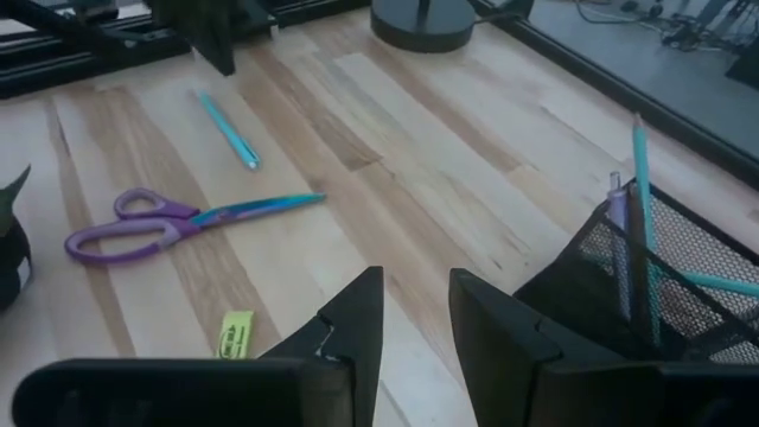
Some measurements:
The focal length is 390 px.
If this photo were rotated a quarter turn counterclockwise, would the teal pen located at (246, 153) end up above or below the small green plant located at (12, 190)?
above

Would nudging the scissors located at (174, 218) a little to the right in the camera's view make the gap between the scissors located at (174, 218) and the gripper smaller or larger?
smaller

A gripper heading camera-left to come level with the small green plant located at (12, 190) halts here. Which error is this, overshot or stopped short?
stopped short

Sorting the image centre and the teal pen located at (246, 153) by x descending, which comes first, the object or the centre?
the centre

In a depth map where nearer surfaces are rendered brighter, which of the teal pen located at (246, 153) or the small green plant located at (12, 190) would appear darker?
the teal pen

